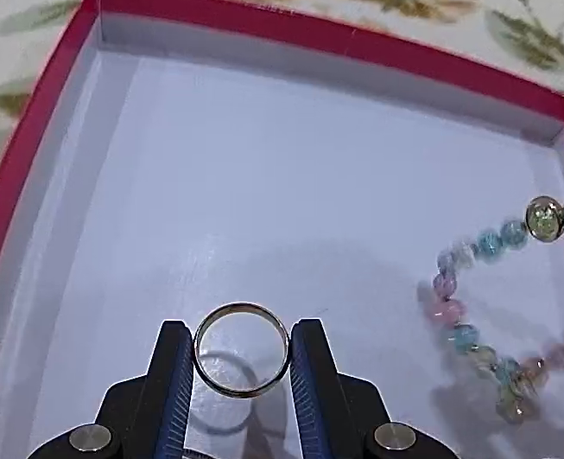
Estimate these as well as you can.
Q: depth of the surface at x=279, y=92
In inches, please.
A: 7.8 in
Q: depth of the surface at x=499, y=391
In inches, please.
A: 6.2 in
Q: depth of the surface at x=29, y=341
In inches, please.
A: 5.2 in
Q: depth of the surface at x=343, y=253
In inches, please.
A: 6.7 in
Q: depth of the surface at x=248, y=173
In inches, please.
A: 7.0 in
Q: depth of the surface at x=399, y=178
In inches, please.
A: 7.5 in
